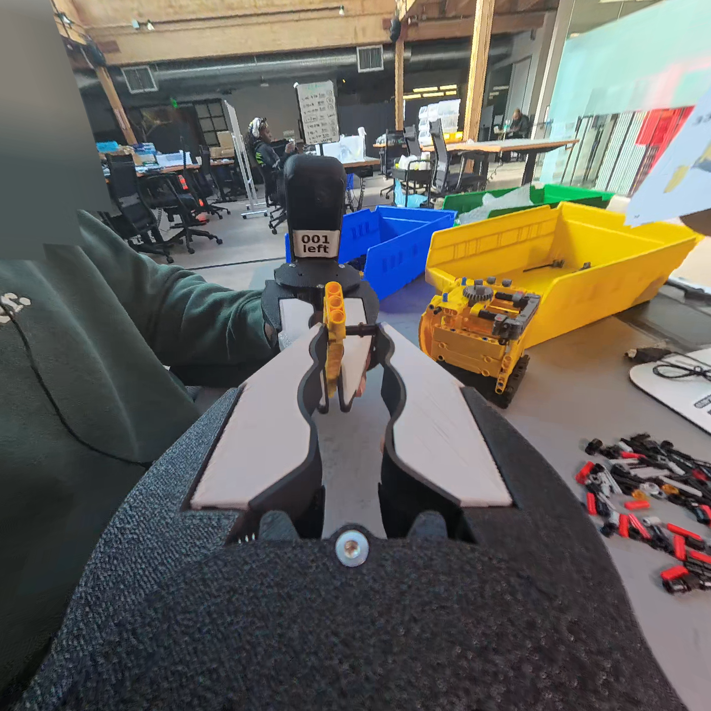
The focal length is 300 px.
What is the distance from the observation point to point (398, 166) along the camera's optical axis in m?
2.497

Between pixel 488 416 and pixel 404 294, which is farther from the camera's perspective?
pixel 404 294

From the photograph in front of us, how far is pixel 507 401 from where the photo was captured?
0.299m

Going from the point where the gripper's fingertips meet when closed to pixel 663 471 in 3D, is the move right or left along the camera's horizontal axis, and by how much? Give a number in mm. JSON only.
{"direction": "right", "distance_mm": 242}

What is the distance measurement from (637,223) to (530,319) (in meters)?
0.130

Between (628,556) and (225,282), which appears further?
(225,282)

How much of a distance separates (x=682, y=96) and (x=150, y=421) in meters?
5.491

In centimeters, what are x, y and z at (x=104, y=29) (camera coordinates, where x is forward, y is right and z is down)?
(487.6, -410.7, -533.6)

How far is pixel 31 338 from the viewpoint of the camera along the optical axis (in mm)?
192

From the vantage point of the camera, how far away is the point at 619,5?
3634 millimetres

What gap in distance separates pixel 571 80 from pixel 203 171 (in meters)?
5.581

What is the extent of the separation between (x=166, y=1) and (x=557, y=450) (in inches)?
314.03

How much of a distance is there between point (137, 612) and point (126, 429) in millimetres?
229

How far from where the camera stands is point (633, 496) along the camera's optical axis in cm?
22.5

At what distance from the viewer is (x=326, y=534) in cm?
22.2

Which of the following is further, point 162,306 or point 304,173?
point 162,306

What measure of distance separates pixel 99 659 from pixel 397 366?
89 millimetres

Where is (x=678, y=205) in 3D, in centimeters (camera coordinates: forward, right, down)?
(24.1, 26.1, -12.1)

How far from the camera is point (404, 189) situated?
2.623 metres

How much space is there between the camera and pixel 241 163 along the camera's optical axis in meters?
4.679

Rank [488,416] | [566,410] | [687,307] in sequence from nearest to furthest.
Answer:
[488,416], [566,410], [687,307]

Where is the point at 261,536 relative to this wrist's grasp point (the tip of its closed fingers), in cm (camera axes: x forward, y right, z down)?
(-9.5, -1.8, 4.9)

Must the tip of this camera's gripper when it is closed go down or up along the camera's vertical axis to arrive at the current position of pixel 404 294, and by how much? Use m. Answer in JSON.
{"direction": "up", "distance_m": 0.096}

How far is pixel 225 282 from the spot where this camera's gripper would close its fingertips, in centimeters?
284.8

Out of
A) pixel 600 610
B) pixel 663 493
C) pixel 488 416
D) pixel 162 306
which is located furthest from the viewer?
pixel 162 306

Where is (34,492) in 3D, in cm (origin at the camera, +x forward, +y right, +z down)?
(16.2, -17.4, 7.4)

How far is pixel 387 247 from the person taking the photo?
1.566 ft
